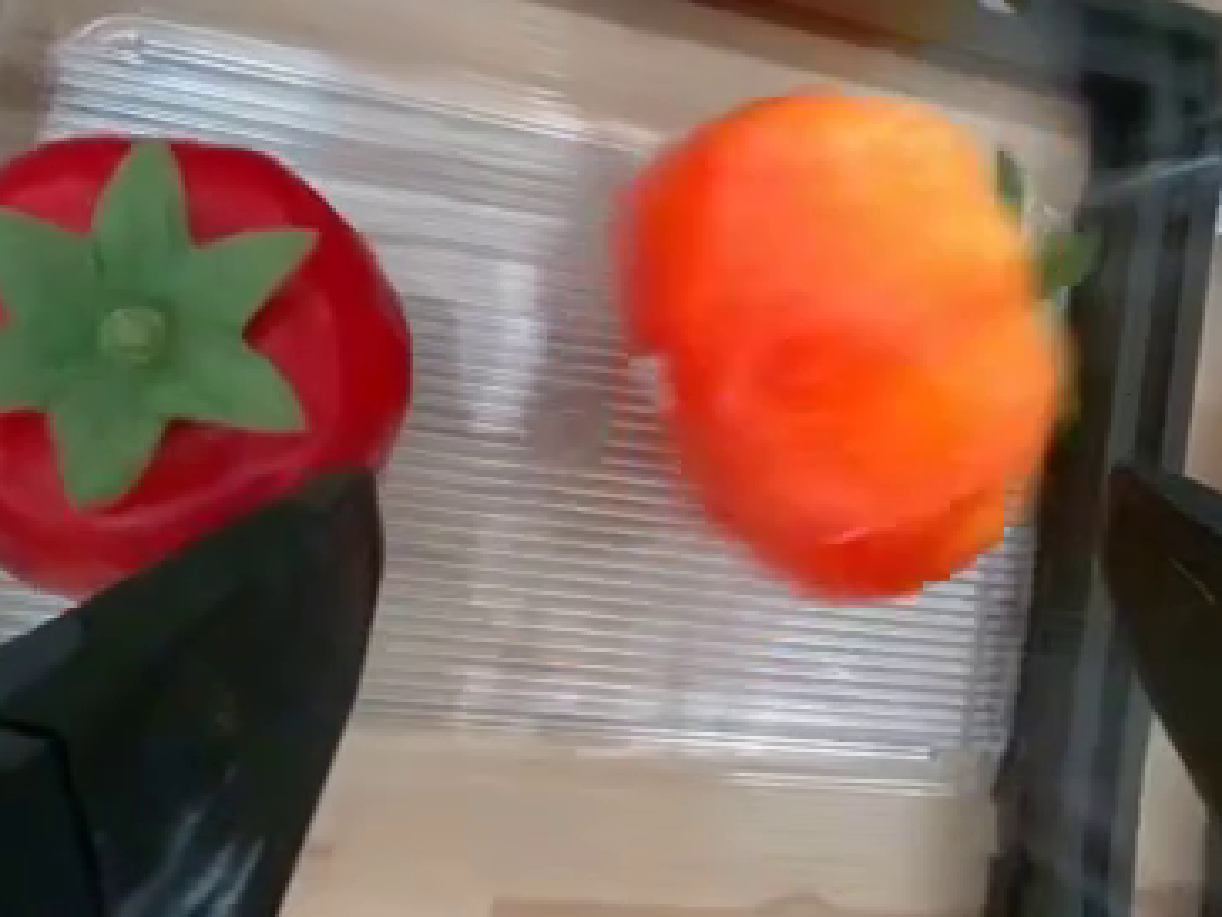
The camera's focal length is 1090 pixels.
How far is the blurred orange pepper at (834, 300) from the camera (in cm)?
17.3
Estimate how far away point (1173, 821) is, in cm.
22.8
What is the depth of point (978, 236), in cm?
16.8
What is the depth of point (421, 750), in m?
0.204
